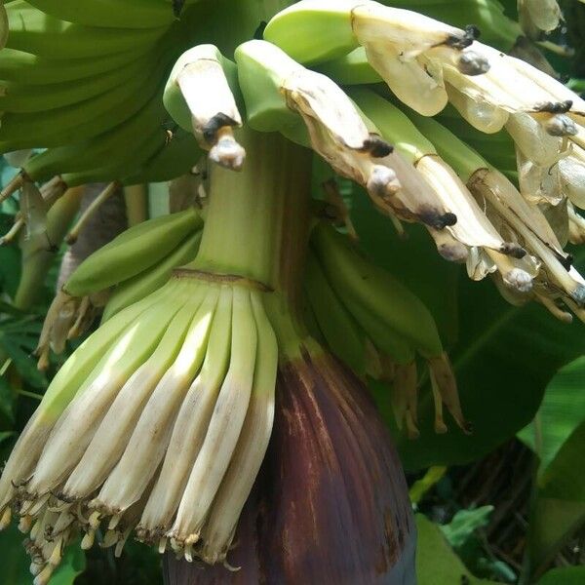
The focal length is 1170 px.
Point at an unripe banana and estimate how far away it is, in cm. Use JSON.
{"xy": [246, 444], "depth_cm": 53.1}
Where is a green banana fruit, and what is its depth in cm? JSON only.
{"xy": [98, 145], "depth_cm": 65.9}
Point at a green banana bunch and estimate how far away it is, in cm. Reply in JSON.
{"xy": [378, 326], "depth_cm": 63.1}
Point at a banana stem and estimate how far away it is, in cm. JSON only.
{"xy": [262, 228], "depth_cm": 59.3}
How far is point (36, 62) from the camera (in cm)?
58.8
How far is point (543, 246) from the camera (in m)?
0.53
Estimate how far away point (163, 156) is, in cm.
69.7
